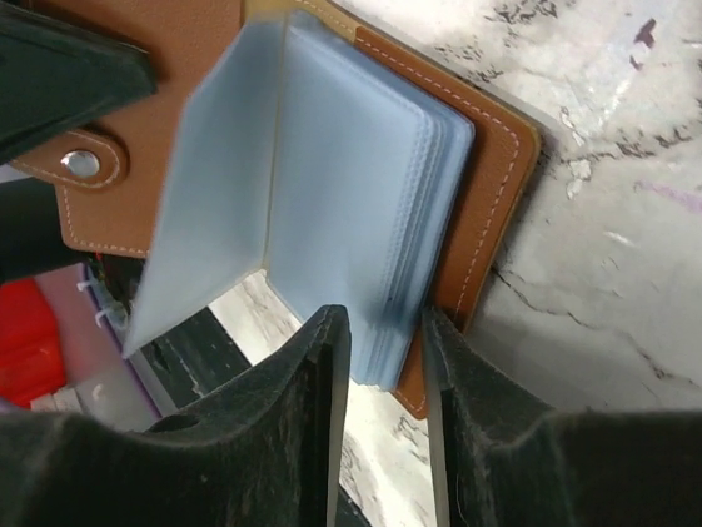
how far ahead of the gripper tips is the card holder seen at column 317, row 160 along its axis
I need it in centimetres. Reply in plain English. Answer: Roughly 3.5 cm.
Tell me if the tool tip is pointed at the card holder seen at column 317, row 160 with no more than 2 cm of miss. Answer: No.
